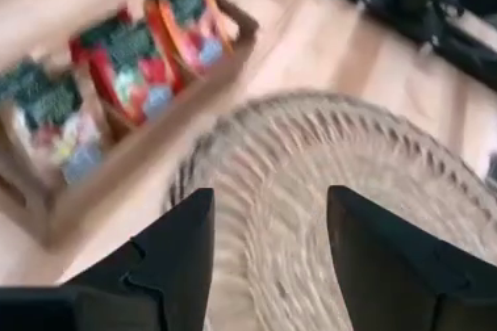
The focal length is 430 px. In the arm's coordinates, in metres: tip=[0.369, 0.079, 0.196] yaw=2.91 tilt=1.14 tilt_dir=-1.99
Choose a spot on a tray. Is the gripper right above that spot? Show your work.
Tray: at (9, 183)
Going straight down, the gripper lands: below the picture
Offset right in the picture ≈ -0.092 m
Offset up in the picture ≈ 0.087 m
Picture right, in the arm's axes = (cos(yaw), sin(yaw)) = (cos(2.91), sin(2.91)) = (-0.973, 0.230)
Picture up, in the arm's axes = (-sin(yaw), cos(yaw)) = (-0.230, -0.973)
Move = offset right × picture right + offset up × picture up = -0.092 × (-0.973, 0.230) + 0.087 × (-0.230, -0.973) = (0.070, -0.106) m
Goal = tip + move = (0.369, 0.079) + (0.070, -0.106) = (0.439, -0.027) m
Length of the move = √(0.070² + (-0.106)²) = 0.127 m
Lined up (within 0.02 m)? 0.127 ≥ 0.02, so no
